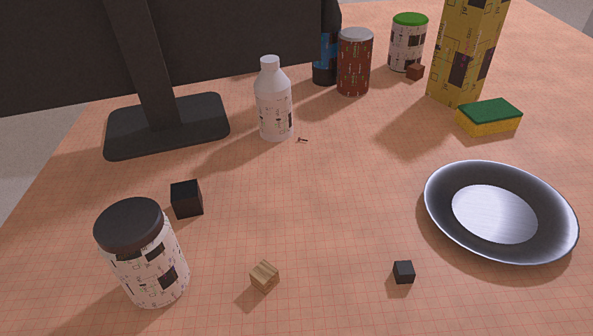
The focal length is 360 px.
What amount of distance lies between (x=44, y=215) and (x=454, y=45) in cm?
70.8

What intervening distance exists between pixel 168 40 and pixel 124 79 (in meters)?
0.101

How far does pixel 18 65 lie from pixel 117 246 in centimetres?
40.4

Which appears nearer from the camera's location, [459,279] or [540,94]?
[459,279]

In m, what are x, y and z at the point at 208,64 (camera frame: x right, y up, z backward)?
(-0.154, 0.181, -0.635)

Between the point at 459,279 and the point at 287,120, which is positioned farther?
the point at 287,120

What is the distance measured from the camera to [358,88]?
2.355 ft

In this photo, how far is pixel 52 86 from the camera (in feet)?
1.905

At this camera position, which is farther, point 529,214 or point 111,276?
point 529,214

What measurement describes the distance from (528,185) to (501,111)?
0.526 ft

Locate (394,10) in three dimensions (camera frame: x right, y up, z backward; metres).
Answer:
(0.300, 0.485, -1.115)

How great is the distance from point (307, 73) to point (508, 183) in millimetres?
473

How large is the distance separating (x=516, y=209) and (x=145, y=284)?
47.2 cm

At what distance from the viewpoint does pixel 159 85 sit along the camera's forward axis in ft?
1.986

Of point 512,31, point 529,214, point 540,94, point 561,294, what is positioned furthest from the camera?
point 512,31

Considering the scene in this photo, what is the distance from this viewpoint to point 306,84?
78.5cm

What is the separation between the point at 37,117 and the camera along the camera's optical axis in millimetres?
2305

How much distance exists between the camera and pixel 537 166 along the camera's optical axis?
0.557 metres

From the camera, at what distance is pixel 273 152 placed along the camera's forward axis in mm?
613

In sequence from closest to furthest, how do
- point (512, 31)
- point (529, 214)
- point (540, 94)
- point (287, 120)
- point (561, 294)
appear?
point (561, 294) < point (529, 214) < point (287, 120) < point (540, 94) < point (512, 31)

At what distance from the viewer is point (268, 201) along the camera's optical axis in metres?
0.527

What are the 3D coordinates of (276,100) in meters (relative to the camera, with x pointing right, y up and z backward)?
(-0.032, 0.108, -0.580)

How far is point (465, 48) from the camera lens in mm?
616
